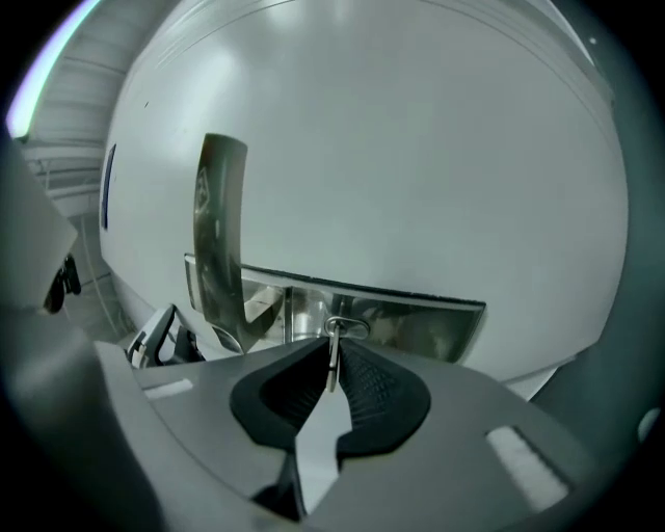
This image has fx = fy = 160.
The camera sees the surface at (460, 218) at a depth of 10.3 centimeters.
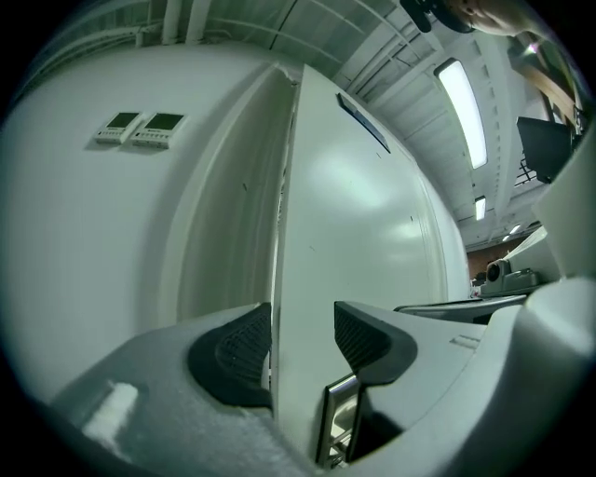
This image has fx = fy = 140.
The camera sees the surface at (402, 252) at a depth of 26.8 centimeters.
